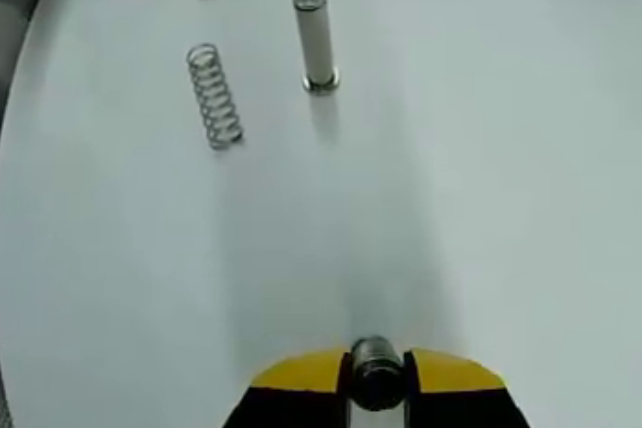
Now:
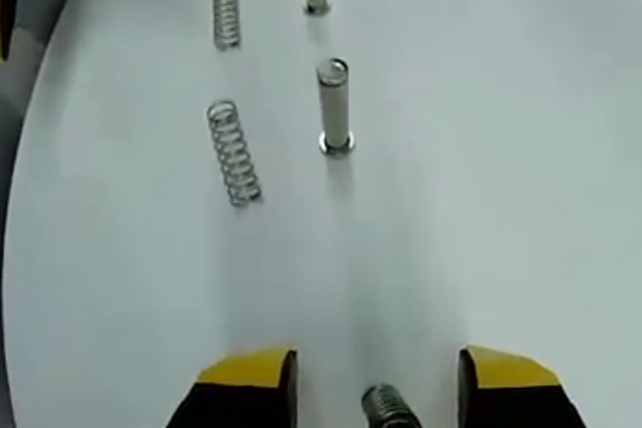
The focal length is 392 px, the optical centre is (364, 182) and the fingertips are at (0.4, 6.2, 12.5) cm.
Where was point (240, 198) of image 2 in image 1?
[219, 141]
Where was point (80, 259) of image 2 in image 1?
[65, 219]
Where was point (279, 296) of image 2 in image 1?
[263, 244]
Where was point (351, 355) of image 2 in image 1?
[339, 306]
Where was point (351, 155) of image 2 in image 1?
[336, 93]
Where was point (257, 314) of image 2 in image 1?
[241, 265]
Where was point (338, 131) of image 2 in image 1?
[322, 67]
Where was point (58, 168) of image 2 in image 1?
[43, 128]
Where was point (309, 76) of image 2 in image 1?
[289, 11]
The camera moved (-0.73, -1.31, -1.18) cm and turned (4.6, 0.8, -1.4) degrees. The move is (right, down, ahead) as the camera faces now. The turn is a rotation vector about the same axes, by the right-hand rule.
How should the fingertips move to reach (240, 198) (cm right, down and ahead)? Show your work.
Match in image 1: (219, 141)
Lens distortion: too large to triangulate
Depth by eye ≈ 17.7 cm
Right of the camera ≈ -5.8 cm
Down from the camera ≈ 0.8 cm
Offset = (right, down, depth) - fingertips = (-5.8, 0.8, 17.7) - (0.4, 6.2, 12.5) = (-6.2, -5.4, 5.2) cm
Would the fingertips close on that exact spot? no
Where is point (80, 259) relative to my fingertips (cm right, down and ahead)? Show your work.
Match in image 1: (65, 219)
Lens distortion: too large to triangulate
Depth by eye ≈ 16.0 cm
Right of the camera ≈ -14.6 cm
Down from the camera ≈ 4.0 cm
Offset = (right, down, depth) - fingertips = (-14.6, 4.0, 16.0) - (0.4, 6.2, 12.5) = (-15.0, -2.2, 3.5) cm
Would the fingertips close on that exact spot? no
